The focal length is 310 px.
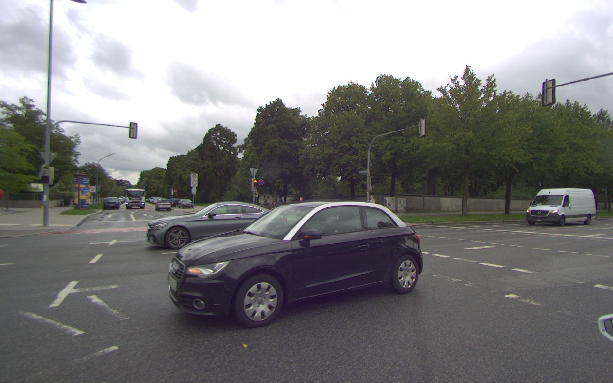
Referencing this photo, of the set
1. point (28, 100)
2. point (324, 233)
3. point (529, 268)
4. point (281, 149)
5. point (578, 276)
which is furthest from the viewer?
point (28, 100)

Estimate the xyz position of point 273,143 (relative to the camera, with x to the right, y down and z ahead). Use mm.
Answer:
(-4201, -5716, 37306)

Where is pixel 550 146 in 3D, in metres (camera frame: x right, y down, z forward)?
(21.97, -4.15, 28.58)

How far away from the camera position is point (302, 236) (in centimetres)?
396

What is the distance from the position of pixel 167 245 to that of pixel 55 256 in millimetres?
2868

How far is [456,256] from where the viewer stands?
26.5 feet

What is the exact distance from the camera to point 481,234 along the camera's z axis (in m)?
13.4

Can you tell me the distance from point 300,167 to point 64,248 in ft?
102

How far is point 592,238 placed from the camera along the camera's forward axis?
40.8 ft

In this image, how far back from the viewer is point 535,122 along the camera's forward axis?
29.7 metres

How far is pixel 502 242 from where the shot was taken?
11023 mm

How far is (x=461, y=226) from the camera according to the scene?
1857cm

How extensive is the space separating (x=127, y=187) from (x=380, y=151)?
36.7 m

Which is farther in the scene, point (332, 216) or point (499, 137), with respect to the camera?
point (499, 137)

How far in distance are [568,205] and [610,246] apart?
47.9ft

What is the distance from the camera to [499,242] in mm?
11126

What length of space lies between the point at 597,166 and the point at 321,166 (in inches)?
1160

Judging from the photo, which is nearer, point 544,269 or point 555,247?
point 544,269

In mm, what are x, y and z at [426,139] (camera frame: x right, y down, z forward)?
(9936, -4362, 26480)

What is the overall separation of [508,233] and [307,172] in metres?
24.0

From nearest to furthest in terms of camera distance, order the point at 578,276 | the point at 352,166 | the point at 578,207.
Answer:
the point at 578,276 → the point at 578,207 → the point at 352,166

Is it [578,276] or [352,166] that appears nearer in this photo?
[578,276]

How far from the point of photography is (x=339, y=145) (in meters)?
31.9
